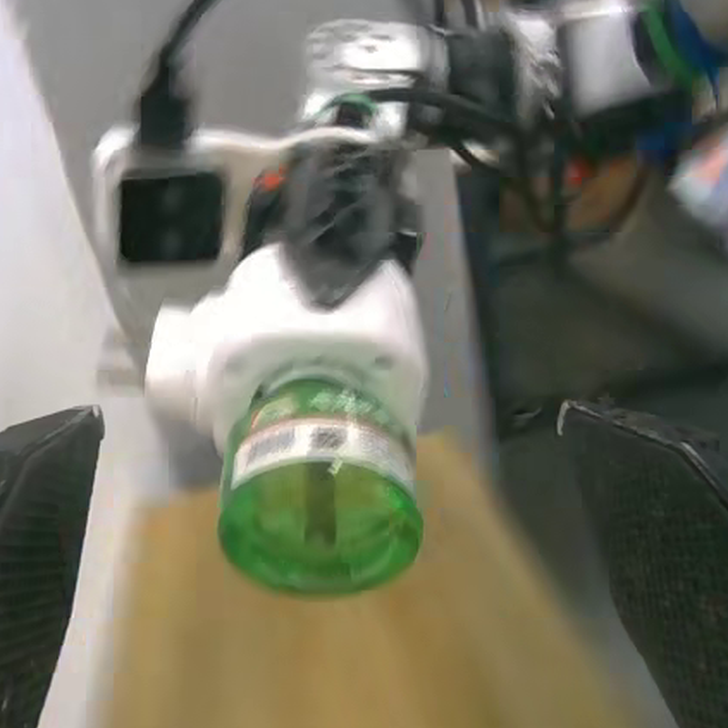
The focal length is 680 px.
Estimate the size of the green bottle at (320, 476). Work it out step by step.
Physical size ≈ 4.6 cm
Endpoints: (320, 376), (320, 594)
Size in pixels = 594 − 376 = 218 px
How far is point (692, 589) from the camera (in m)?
0.073
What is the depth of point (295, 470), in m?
0.130
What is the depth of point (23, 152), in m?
0.595
